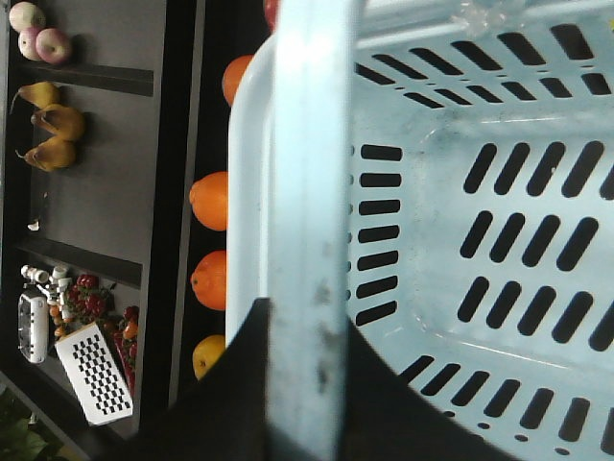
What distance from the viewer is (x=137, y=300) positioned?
995 millimetres

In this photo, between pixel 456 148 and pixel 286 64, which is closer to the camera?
pixel 286 64

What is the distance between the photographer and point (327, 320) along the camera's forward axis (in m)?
0.076

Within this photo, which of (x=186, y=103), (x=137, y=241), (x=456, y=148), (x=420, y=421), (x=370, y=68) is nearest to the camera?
(x=420, y=421)

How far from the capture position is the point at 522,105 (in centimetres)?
25.9

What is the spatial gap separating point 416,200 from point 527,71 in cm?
12.2

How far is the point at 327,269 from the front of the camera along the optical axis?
0.247ft

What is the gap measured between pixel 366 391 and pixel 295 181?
3.5 cm

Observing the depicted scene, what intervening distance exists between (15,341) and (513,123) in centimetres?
143.1

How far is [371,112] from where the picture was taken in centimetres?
26.5

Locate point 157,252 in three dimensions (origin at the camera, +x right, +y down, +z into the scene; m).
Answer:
(-0.243, 0.075, 0.847)

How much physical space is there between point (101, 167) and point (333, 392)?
1098 millimetres

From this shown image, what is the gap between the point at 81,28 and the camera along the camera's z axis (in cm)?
111.6

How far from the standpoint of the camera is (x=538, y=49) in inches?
7.30

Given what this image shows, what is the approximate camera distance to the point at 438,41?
0.592ft

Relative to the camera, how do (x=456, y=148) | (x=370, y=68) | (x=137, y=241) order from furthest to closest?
(x=137, y=241), (x=456, y=148), (x=370, y=68)

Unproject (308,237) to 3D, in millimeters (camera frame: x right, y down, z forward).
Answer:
(2, 4, 76)

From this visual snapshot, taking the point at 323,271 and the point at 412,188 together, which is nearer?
the point at 323,271

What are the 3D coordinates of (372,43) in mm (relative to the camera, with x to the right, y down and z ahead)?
(31, -66, 191)

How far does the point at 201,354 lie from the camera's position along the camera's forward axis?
754mm

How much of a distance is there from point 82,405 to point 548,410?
1099 mm

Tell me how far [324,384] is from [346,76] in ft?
0.158

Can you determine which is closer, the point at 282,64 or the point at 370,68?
the point at 282,64
